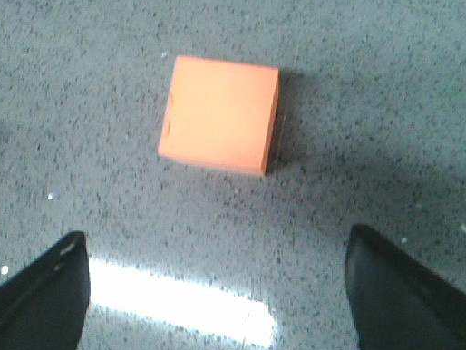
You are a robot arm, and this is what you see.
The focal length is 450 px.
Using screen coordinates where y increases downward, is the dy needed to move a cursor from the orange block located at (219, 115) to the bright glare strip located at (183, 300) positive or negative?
positive
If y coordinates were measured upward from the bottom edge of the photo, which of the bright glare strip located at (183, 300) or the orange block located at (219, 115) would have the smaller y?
the bright glare strip
